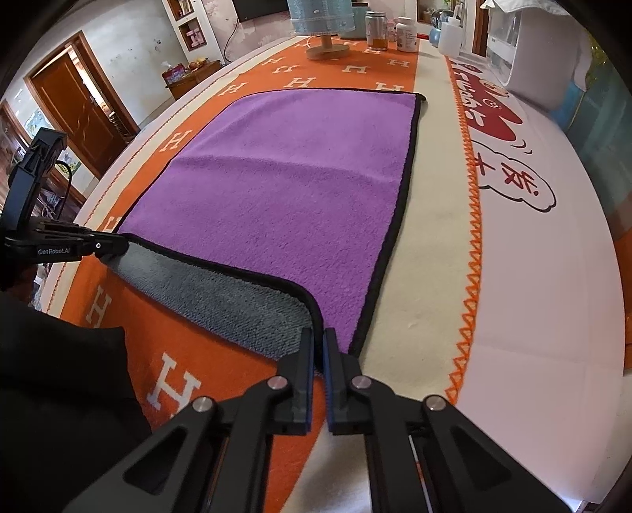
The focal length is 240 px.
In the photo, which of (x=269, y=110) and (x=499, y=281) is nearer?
(x=499, y=281)

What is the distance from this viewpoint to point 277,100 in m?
0.274

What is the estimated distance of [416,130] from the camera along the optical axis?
0.695ft

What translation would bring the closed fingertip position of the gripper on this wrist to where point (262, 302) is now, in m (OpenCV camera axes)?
(-0.034, -0.018, 0.011)

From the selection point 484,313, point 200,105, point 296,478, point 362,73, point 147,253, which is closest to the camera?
point 296,478

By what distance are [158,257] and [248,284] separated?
0.103 m

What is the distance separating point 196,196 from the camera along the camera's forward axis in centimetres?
21.1

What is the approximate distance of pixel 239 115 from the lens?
273 millimetres

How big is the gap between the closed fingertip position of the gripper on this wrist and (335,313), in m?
0.022

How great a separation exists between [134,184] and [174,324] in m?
0.254

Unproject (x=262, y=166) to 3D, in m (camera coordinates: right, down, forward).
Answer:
(-0.053, -0.101, 0.212)

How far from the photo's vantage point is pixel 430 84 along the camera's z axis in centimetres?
27.6

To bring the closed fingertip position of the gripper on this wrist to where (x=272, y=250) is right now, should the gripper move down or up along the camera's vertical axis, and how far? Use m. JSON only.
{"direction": "up", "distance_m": 0.052}

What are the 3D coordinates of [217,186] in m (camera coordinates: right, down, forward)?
(-0.097, -0.083, 0.212)

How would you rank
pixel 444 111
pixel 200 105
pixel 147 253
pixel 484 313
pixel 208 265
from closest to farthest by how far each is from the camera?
1. pixel 484 313
2. pixel 208 265
3. pixel 147 253
4. pixel 444 111
5. pixel 200 105

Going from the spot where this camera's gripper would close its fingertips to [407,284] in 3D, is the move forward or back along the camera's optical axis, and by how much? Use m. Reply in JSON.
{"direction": "forward", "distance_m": 0.022}

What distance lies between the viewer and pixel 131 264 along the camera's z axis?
188mm

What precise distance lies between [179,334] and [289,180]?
0.511 ft

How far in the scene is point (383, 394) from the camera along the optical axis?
66 millimetres

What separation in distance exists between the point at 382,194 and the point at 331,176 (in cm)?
4.6

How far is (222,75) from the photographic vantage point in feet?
1.410

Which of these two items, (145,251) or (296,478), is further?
(145,251)

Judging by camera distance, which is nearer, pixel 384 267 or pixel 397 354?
pixel 397 354

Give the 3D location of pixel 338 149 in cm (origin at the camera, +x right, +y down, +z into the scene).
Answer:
(2.0, -11.6, 20.8)

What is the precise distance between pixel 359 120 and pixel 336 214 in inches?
5.43

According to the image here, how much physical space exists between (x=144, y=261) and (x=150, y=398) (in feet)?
0.403

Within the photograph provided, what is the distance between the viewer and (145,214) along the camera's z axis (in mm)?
218
